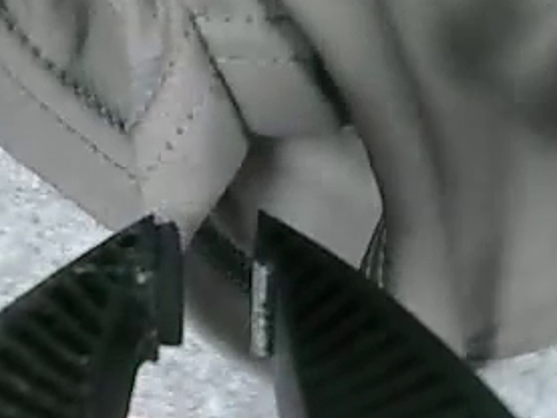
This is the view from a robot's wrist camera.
**Question:** How far off is point (385, 372) from whoever took this picture, in mm? Digits only.
**Answer:** 101

**Question:** Compute the depth of point (111, 207) in camera coordinates. [mm] Digits only.
**Answer:** 156

**Question:** distance from camera to point (61, 27), in mm? Digits only.
**Answer:** 136

**Question:** How far from the camera would you say point (471, 222) is, in mm? Digits only.
**Answer:** 154

**Question:** How far is point (471, 222) away from point (115, 159), in mm? Digits only.
**Answer:** 60

**Question:** How far from the camera would you say point (515, 332) is, in mm? Digits only.
**Answer:** 168

**Question:** In this picture, how far from the camera is point (81, 216), in mm? Digits only.
**Answer:** 165

**Question:** Tell me the distance between the camera and point (115, 159). [mm] Digits only.
**Answer:** 148

